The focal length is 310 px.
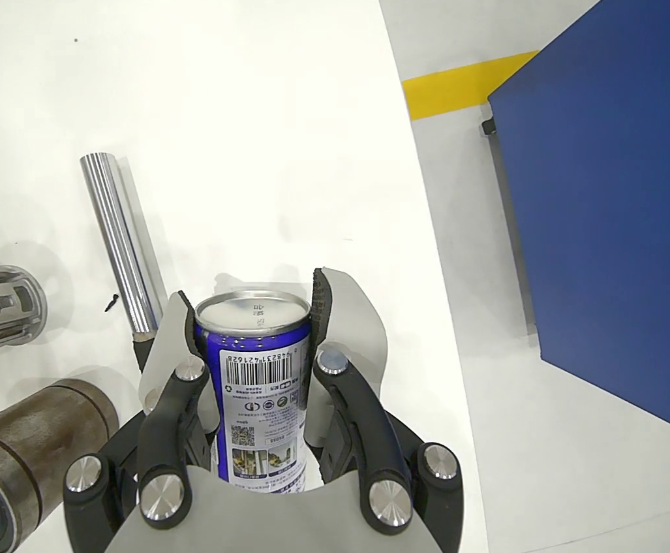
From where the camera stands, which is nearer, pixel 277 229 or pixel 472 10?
pixel 277 229

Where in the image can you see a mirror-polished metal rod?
(121, 238)

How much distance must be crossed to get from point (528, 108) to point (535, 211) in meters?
0.20

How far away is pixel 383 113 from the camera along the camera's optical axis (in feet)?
0.47

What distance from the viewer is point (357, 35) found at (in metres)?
0.14

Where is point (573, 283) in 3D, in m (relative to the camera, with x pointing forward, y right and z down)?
(0.630, 0.439, 0.015)

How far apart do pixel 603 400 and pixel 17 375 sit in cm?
115.9

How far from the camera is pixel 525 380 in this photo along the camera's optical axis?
852 mm

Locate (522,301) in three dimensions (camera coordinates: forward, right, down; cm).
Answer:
(84.6, 46.6, 6.8)

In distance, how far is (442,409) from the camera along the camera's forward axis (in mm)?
158

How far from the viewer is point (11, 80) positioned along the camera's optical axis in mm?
131

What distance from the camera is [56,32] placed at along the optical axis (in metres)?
0.13

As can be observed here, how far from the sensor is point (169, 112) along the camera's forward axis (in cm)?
13.8

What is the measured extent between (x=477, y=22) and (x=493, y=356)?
0.82 m

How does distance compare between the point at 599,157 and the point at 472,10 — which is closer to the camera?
the point at 599,157

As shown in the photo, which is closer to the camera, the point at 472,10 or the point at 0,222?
the point at 0,222

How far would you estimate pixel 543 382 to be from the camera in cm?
85.4

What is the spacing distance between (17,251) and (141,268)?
7.4cm

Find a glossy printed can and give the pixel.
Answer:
(256, 377)
